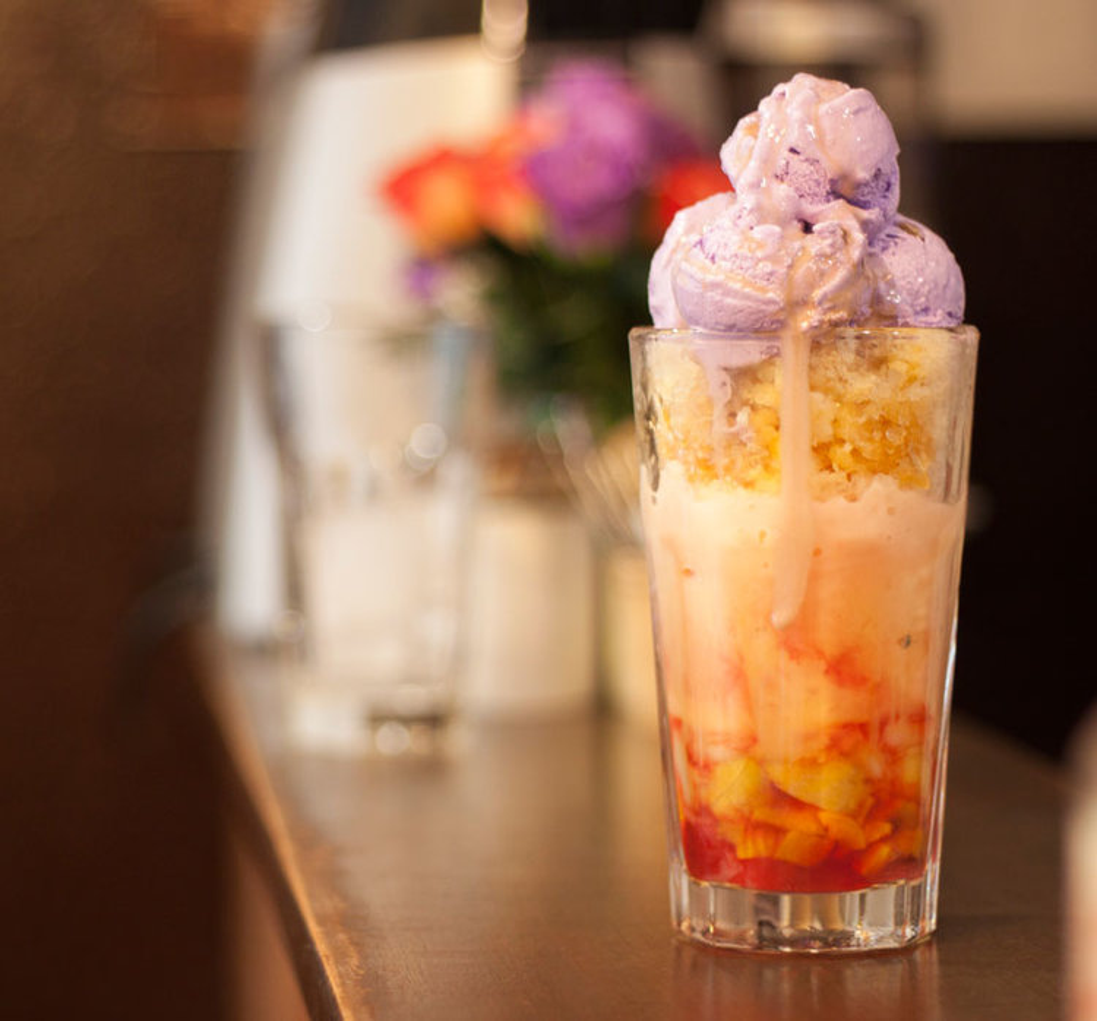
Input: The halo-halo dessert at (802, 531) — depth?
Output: Roughly 24.9 in.
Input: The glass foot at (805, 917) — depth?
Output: Roughly 25.3 in.
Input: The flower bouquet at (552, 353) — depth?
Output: Roughly 39.7 in.
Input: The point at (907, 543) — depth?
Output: Roughly 25.1 in.
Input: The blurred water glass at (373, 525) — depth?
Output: Roughly 38.4 in.
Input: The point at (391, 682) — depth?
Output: Roughly 37.5 in.
